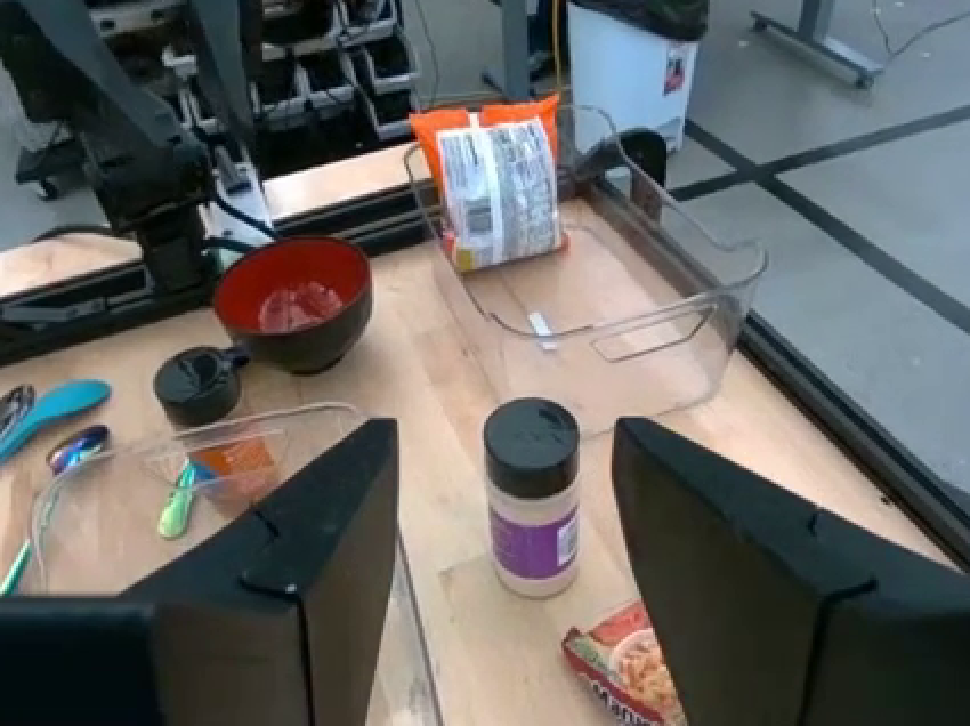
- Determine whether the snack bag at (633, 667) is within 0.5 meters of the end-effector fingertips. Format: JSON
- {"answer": true}
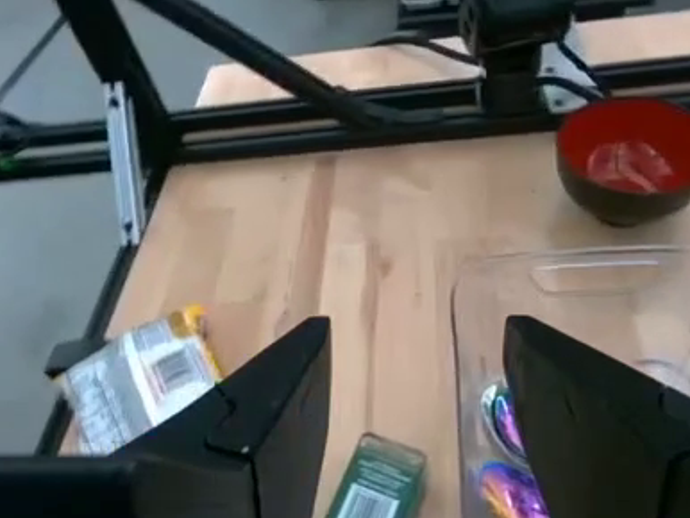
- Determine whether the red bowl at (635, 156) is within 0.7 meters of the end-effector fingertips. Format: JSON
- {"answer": true}
